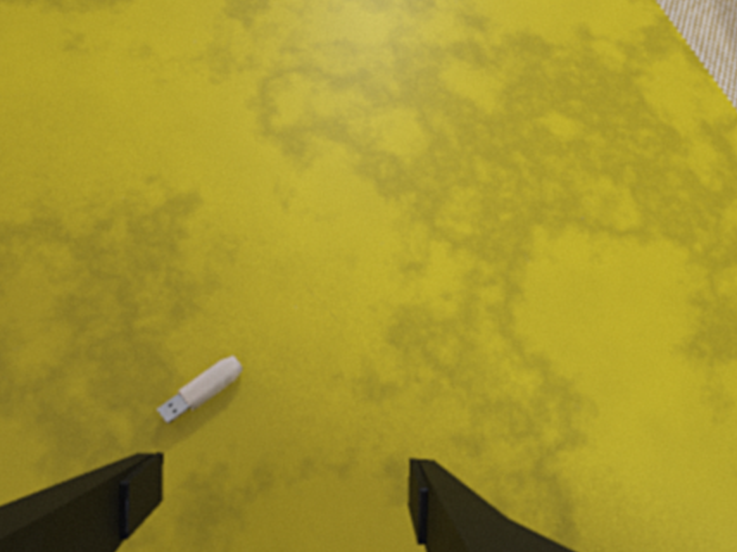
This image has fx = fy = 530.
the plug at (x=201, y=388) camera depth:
9.8 in
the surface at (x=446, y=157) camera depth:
13.6 in
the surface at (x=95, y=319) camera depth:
10.4 in
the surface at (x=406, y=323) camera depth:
11.5 in
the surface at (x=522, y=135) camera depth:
14.4 in
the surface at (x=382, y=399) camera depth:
10.7 in
